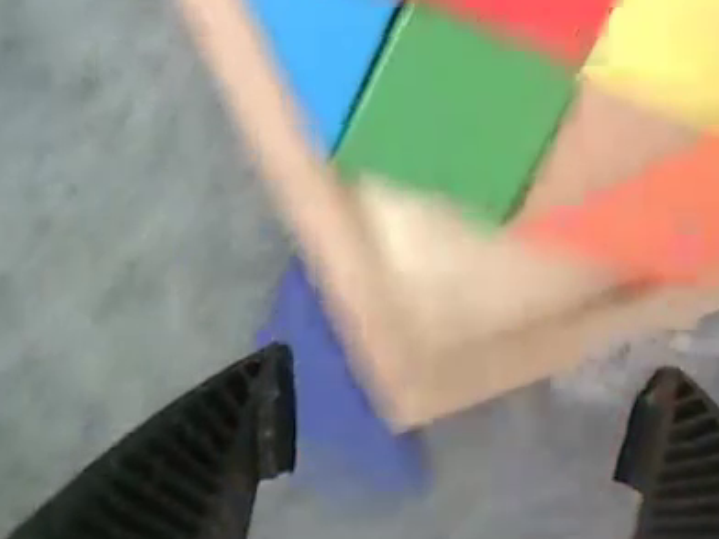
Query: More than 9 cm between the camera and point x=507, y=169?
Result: yes
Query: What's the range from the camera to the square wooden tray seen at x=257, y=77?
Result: 15.6 cm
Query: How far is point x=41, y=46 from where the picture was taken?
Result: 15.5 cm
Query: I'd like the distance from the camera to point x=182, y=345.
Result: 18.3 cm
